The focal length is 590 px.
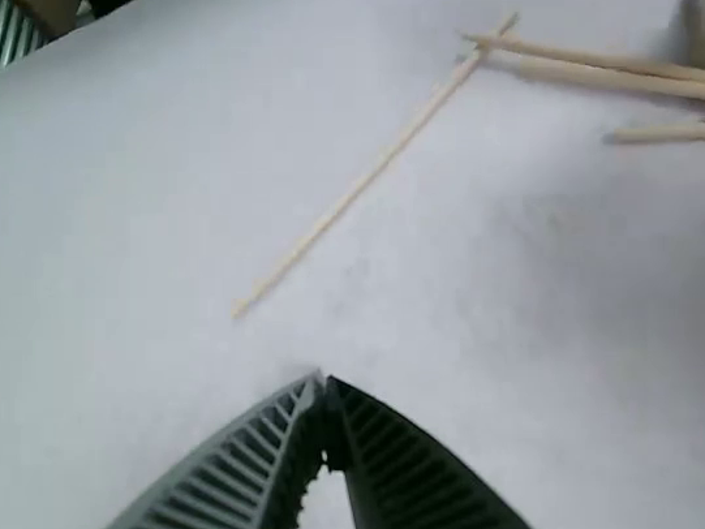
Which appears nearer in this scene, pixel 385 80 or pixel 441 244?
pixel 441 244

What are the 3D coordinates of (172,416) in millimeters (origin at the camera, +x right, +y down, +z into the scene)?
(-75, 63, 244)

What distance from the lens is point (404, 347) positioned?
223 millimetres

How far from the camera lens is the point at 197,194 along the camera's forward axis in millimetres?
304

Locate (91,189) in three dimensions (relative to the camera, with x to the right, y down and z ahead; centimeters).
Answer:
(-14.8, -4.2, 33.6)

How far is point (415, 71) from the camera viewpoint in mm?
292

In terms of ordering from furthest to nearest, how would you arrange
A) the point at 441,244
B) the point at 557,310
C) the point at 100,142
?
the point at 100,142 → the point at 441,244 → the point at 557,310

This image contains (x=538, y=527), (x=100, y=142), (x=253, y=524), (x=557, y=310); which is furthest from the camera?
(x=100, y=142)

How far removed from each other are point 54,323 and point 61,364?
0.085 feet

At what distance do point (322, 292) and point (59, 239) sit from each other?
0.169 m

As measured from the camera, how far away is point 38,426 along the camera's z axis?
267 mm

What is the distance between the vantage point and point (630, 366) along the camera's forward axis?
192 millimetres

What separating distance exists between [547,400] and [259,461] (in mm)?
125

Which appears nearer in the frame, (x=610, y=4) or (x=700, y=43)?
(x=700, y=43)

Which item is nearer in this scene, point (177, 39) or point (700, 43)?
point (700, 43)

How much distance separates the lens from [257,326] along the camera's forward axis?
0.824ft

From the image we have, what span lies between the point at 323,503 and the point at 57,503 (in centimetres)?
12.0

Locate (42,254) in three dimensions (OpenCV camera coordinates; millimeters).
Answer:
(-169, -5, 324)

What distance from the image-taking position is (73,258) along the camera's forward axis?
313 millimetres

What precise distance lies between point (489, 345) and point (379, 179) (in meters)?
0.095

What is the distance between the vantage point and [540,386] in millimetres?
198

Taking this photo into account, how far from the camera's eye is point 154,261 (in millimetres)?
291

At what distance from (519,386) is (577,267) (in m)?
0.049
